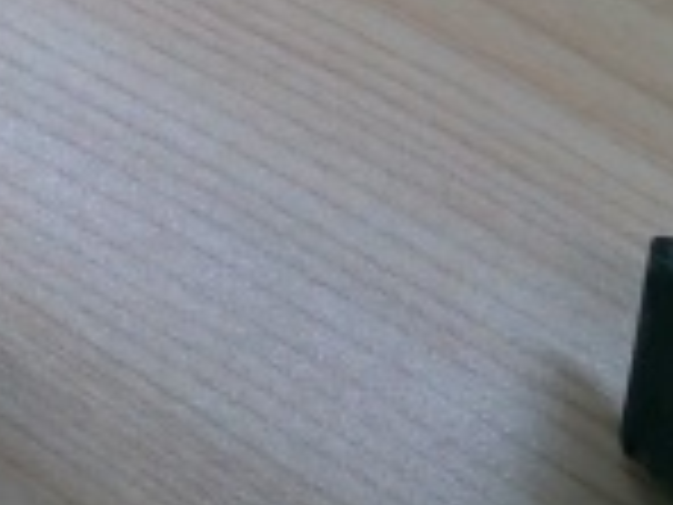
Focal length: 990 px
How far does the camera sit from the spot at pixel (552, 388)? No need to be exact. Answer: about 4 in
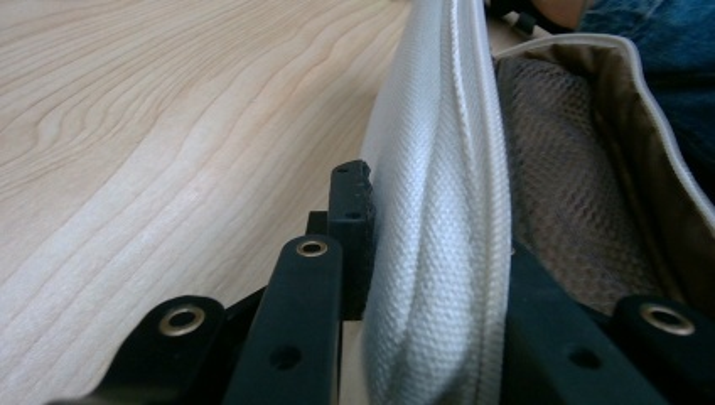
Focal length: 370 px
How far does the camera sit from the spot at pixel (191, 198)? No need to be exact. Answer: about 6 in
